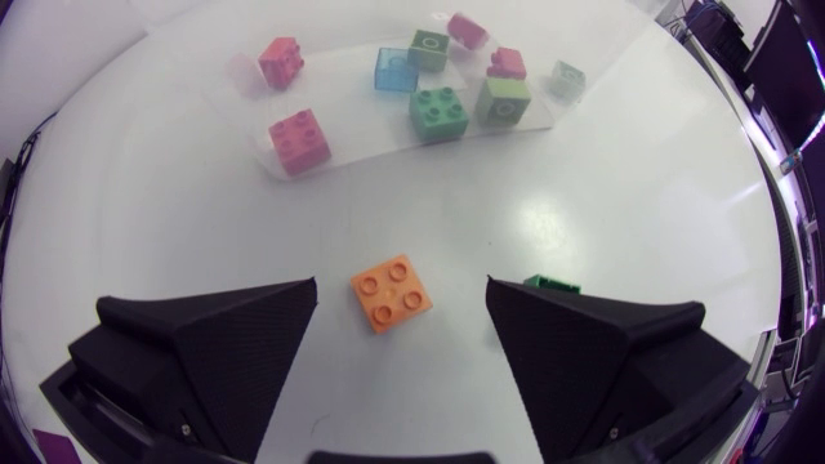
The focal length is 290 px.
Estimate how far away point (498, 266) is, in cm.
16.8
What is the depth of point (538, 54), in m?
0.122
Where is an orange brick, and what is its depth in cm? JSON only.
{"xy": [391, 293], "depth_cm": 14.1}
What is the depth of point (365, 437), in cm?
12.5
